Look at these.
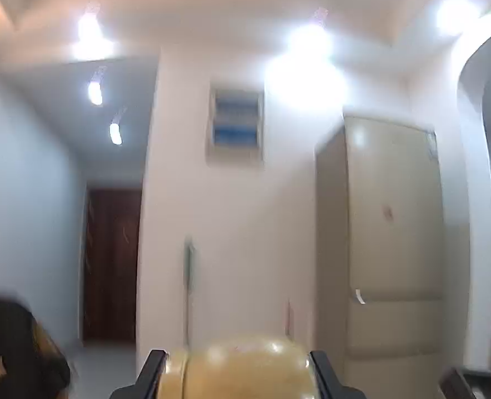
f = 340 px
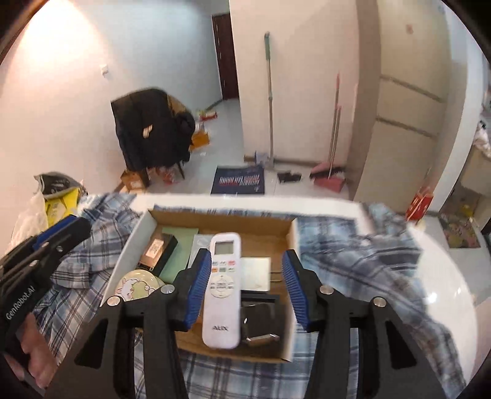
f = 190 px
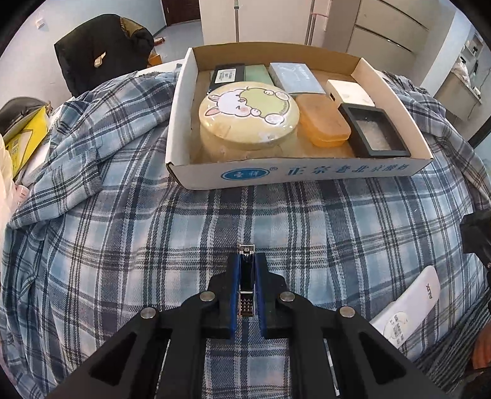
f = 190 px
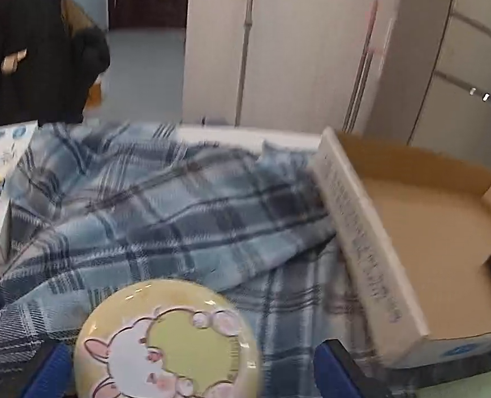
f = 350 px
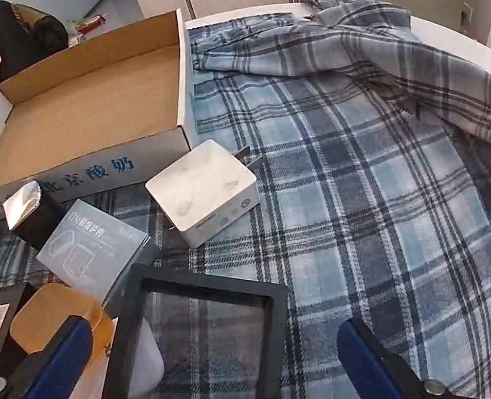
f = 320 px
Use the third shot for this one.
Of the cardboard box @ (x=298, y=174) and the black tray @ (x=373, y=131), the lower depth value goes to the cardboard box.
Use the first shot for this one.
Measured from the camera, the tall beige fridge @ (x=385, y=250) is 1.36 m away.
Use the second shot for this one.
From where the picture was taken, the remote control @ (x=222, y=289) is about 0.19 m away.
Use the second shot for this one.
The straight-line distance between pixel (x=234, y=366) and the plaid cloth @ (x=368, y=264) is 0.21 m.
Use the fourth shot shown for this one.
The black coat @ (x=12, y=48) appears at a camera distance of 0.94 m.
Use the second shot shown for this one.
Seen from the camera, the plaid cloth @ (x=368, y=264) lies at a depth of 0.20 m.
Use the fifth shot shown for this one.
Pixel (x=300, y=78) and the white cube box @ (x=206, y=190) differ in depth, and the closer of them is the white cube box @ (x=206, y=190).
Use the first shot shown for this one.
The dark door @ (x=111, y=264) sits 4.09 m from the camera.
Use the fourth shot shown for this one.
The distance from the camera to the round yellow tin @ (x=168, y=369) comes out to 0.10 m.
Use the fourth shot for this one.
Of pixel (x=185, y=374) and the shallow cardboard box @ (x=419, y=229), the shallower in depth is pixel (x=185, y=374).
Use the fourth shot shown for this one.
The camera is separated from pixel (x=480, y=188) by 0.33 m.
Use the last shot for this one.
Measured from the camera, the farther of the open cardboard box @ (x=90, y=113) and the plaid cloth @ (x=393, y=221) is the open cardboard box.
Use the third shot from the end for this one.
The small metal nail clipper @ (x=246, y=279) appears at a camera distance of 0.11 m.
